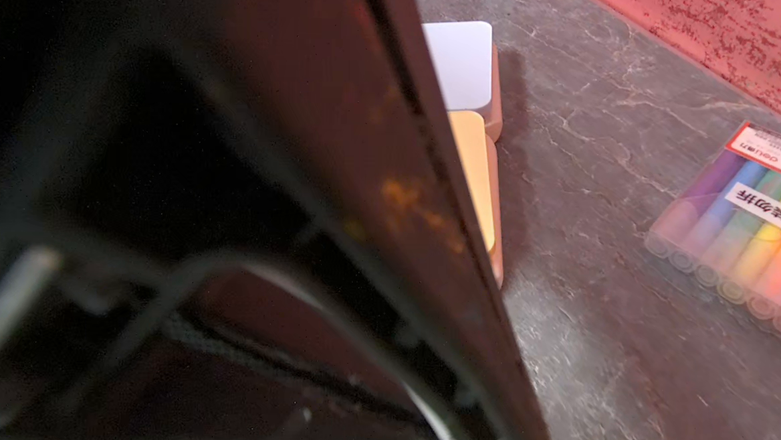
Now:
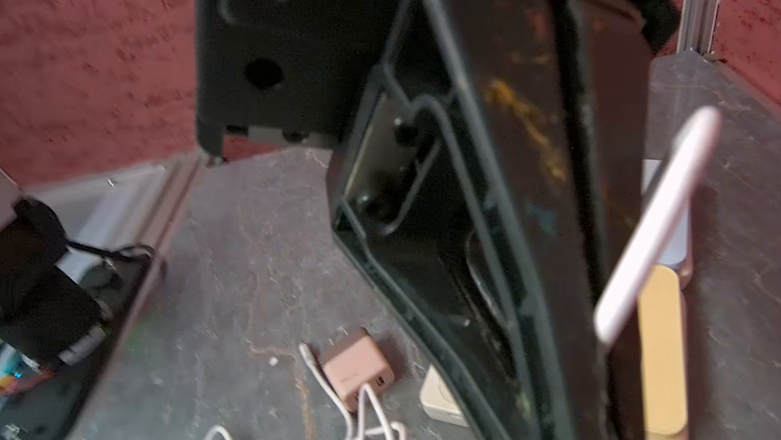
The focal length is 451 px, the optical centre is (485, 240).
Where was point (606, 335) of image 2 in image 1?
moved
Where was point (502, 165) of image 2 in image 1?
moved
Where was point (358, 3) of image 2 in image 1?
moved
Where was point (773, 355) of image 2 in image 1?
[582, 184]
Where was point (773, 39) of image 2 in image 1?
out of view
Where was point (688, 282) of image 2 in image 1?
[499, 133]
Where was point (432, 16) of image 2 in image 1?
moved
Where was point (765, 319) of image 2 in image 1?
[574, 155]
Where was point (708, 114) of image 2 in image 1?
moved
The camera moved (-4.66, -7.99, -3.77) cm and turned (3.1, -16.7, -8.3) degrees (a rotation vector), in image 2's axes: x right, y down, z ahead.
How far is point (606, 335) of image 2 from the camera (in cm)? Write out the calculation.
In image 1: it moved, so can't triangulate
Depth by eye: about 6.4 cm
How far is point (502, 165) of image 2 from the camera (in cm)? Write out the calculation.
In image 1: it moved, so can't triangulate
Depth by eye: about 6.2 cm
